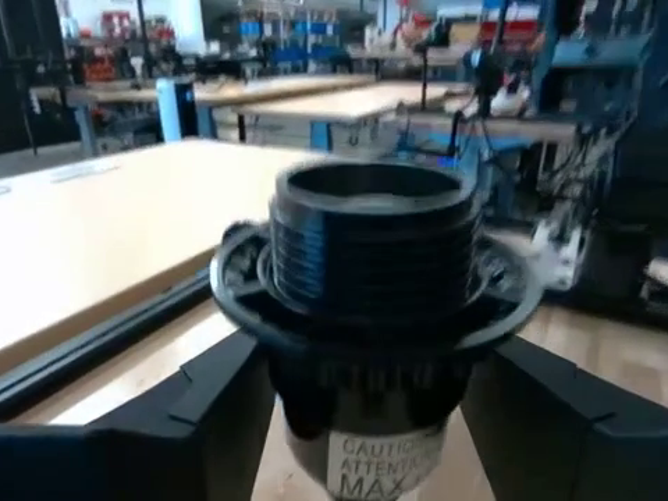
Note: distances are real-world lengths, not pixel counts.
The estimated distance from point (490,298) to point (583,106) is 0.17 m.
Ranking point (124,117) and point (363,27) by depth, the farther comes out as point (363,27).
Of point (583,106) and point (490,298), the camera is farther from point (583,106).
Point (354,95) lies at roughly 2.67 m from the camera.
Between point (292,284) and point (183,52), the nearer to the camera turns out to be point (292,284).
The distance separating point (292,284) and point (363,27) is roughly 5.25 m.
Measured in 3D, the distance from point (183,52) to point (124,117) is 0.84 m.
